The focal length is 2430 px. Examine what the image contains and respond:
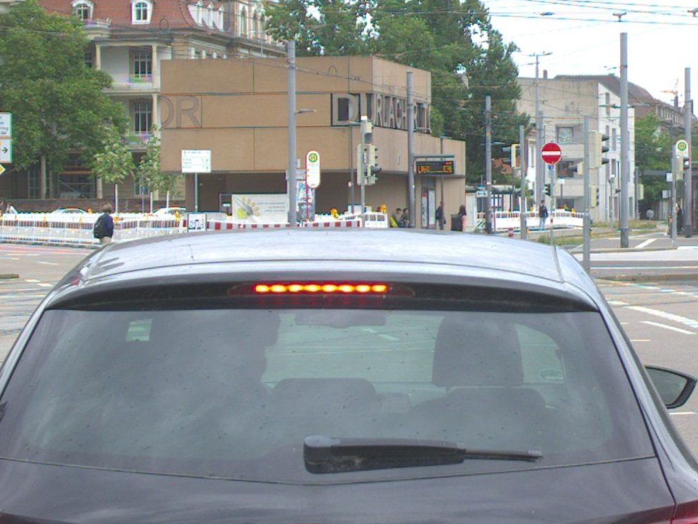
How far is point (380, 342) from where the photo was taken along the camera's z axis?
456cm

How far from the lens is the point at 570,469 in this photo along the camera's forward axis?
442 centimetres

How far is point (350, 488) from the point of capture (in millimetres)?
4280

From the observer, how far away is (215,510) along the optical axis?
4291 millimetres

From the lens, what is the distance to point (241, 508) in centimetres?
419

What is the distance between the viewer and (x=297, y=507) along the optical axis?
4.18m

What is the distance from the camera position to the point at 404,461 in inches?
173
